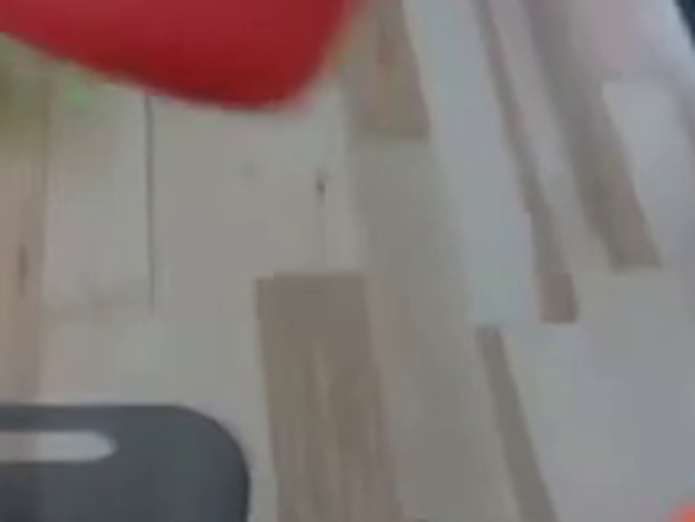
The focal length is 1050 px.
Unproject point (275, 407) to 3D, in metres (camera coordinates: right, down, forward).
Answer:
(-0.029, 0.057, 0.408)

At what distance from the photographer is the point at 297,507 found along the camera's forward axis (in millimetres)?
383

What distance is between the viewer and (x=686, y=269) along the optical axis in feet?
1.603

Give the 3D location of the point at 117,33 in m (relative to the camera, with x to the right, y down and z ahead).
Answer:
(-0.038, -0.037, 0.172)

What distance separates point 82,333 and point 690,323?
253 mm

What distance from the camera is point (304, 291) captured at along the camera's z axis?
1.459 feet

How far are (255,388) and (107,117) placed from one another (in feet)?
0.516

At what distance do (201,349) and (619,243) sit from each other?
0.193m

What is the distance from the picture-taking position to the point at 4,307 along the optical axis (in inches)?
16.24

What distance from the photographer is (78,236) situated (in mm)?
441

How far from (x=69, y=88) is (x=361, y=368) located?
197 millimetres

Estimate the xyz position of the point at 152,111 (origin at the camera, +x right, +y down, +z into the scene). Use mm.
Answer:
(-92, -70, 492)

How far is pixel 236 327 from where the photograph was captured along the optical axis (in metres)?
0.428

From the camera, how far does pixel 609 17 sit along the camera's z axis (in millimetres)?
585

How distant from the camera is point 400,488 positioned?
39.7 centimetres

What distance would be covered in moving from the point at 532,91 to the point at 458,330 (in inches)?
5.91

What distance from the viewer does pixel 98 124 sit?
0.482 metres
